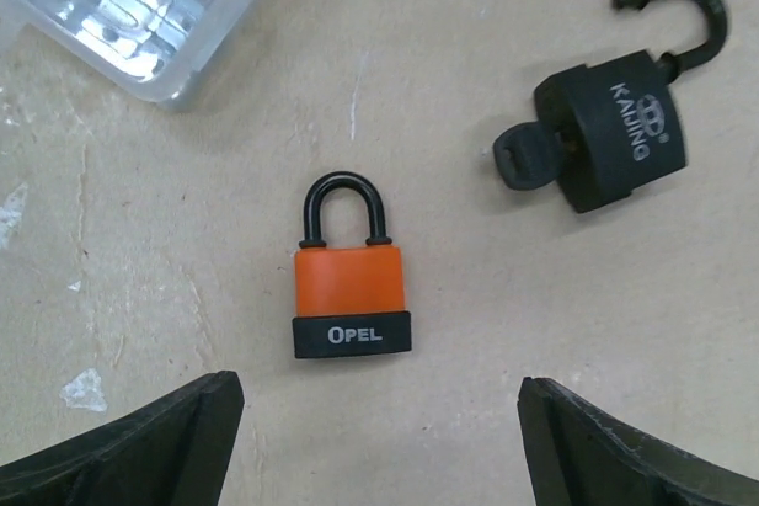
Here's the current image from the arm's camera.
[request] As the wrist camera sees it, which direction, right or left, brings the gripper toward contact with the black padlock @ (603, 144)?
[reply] right
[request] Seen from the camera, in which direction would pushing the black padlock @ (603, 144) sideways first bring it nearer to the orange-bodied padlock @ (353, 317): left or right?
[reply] left
